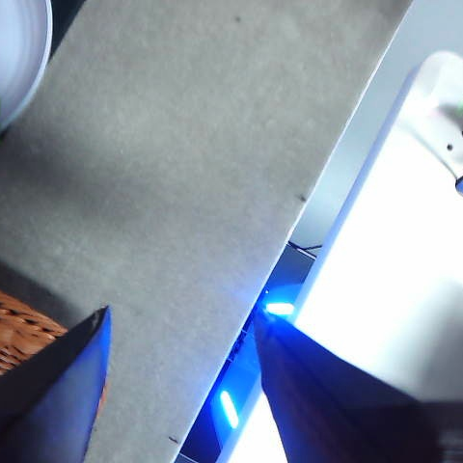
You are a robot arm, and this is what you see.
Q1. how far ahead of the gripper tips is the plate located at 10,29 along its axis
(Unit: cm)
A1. The plate located at 10,29 is 28.3 centimeters ahead.

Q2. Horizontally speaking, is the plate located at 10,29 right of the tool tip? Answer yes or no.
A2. no

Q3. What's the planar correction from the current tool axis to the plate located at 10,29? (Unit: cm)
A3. Shift 14.0 centimeters left and 10.0 centimeters up.

